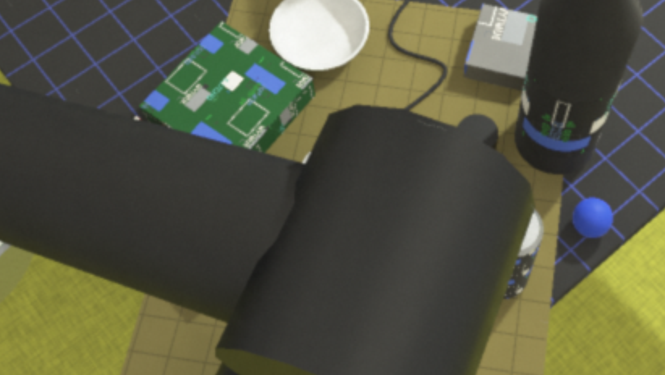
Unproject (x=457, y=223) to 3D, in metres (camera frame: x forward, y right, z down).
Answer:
(0.360, 0.050, 0.015)

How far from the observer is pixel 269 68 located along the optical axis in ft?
3.21

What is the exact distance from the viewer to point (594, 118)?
0.83 meters

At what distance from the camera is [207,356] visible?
2.943 feet

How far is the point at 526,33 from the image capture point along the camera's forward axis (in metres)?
0.98

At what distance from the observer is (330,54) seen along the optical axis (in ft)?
3.34

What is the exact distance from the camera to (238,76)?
978mm

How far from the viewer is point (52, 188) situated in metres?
0.44

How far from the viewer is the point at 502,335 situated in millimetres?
877

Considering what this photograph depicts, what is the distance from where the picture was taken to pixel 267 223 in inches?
15.18
